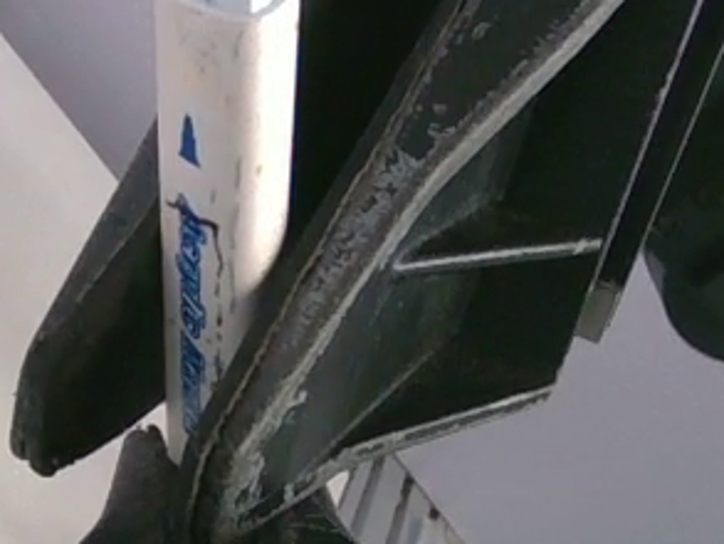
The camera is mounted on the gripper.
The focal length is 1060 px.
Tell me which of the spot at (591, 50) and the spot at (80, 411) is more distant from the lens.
The spot at (591, 50).
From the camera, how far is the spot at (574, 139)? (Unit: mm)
148 mm.
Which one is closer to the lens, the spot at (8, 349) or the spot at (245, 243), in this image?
The spot at (245, 243).
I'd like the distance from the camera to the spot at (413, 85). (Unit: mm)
117 mm.
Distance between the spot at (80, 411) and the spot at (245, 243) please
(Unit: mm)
25 mm.
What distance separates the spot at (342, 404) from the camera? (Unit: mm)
121 mm.
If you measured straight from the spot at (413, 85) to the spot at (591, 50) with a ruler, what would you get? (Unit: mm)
38 mm.
